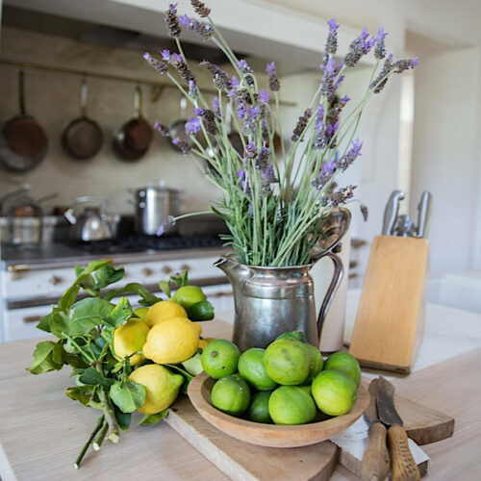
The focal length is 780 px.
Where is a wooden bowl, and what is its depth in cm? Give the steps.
Location: (270, 430)
Edge pixels: (193, 405), (353, 422)
Apparent size = sqrt((353 - 193)^2 + (422 - 405)^2) = 161 px
Physical size ≈ 20.5 cm
Distance from the camera = focal length * physical size / apparent size = 780 * 20.5 / 161 = 99.3 cm
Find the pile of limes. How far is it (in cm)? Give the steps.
Location: (280, 381)
Edge pixels: (207, 373), (357, 387)
Apparent size = sqrt((357 - 207)^2 + (387 - 373)^2) = 151 px
Physical size ≈ 20.1 cm
Distance from the camera = focal length * physical size / apparent size = 780 * 20.1 / 151 = 103.8 cm
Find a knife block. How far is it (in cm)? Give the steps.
Location: (392, 304)
Edge pixels: (381, 368), (403, 238)
Apparent size = sqrt((403 - 381)^2 + (368 - 238)^2) = 132 px
Physical size ≈ 25.0 cm
Distance from the camera = focal length * physical size / apparent size = 780 * 25.0 / 132 = 147.7 cm
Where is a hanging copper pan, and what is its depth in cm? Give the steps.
Location: (82, 133)
Edge pixels: (81, 160), (84, 79)
Apparent size = sqrt((84 - 81)^2 + (160 - 79)^2) = 81 px
Physical size ≈ 33.8 cm
Distance from the camera = focal length * physical size / apparent size = 780 * 33.8 / 81 = 325.5 cm
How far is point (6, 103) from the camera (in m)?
3.066
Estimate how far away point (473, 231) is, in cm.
436.3
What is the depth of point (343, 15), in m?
3.305
